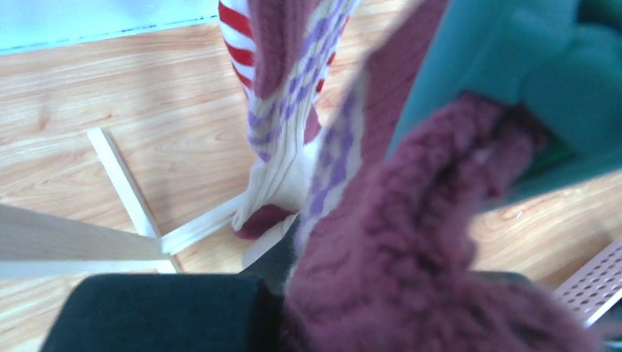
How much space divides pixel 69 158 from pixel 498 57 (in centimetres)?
37.9

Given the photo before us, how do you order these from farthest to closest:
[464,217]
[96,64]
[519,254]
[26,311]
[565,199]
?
[565,199], [519,254], [96,64], [26,311], [464,217]

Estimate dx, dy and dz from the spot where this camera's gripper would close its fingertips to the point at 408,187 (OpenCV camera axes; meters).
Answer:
(0.017, -0.017, -0.094)

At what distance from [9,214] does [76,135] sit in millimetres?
258

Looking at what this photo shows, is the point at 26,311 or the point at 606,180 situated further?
the point at 606,180

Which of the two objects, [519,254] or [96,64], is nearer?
[96,64]

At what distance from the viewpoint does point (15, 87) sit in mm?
318

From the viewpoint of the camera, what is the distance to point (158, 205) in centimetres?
31.7

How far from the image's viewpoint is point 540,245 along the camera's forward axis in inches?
15.57

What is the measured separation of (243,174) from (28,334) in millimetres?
229

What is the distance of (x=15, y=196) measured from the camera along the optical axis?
293 millimetres

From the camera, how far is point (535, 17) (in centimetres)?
4.7

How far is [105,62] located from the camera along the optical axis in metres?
0.343

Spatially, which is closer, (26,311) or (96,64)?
(26,311)

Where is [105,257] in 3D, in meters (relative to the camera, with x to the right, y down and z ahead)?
(-0.109, 0.041, 0.163)

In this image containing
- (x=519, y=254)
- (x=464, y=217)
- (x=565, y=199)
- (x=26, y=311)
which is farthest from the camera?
(x=565, y=199)

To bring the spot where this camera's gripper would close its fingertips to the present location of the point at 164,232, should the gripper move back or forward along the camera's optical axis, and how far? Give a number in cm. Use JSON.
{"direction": "forward", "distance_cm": 16.3}

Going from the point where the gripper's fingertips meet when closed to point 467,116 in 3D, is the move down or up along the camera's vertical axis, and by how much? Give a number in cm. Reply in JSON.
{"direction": "up", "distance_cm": 2.9}

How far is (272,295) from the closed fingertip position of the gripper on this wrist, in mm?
106

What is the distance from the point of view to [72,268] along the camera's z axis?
133 millimetres

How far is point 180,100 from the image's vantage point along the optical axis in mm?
350

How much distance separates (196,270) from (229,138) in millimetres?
142

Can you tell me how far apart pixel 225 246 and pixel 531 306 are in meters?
0.315

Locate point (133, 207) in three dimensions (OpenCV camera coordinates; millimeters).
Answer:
(-181, 28, 310)

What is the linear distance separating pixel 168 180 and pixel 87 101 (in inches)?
4.74

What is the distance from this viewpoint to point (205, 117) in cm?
35.1

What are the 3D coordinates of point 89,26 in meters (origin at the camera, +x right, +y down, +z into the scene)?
(-0.249, -0.167, 0.343)
